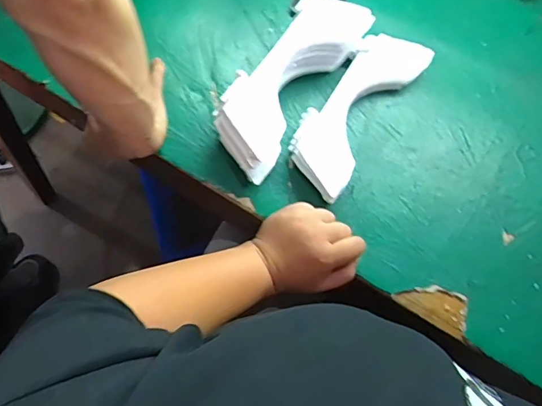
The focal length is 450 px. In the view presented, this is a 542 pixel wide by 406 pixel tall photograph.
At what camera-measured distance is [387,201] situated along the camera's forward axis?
564mm

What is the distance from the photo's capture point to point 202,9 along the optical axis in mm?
627

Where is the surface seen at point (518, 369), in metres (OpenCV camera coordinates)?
(0.255, 0.175, 0.513)

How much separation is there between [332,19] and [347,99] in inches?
4.00

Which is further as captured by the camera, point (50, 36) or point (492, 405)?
point (492, 405)

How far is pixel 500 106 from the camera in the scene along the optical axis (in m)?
0.651

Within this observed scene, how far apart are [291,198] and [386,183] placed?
0.118 m

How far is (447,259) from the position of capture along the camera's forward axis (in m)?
0.547

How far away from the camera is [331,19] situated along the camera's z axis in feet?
1.906

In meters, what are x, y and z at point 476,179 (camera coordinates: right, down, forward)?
(0.247, -0.028, 0.600)

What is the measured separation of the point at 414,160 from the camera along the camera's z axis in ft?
1.938

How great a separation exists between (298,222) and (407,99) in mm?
255

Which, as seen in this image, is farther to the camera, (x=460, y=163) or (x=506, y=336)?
(x=460, y=163)

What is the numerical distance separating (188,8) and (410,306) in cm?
47.9

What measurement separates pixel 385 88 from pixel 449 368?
1.301 ft

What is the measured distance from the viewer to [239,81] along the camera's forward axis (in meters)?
0.502

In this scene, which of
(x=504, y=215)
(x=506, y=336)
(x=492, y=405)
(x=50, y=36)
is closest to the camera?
(x=50, y=36)

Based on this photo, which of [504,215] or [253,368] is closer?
[253,368]

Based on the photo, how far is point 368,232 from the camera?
549mm

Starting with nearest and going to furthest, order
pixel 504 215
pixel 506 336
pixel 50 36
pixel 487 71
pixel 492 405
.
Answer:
1. pixel 50 36
2. pixel 492 405
3. pixel 506 336
4. pixel 504 215
5. pixel 487 71

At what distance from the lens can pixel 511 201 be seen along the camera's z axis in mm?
590

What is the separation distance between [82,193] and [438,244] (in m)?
0.998

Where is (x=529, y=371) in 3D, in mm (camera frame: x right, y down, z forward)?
(266, 177, 515)
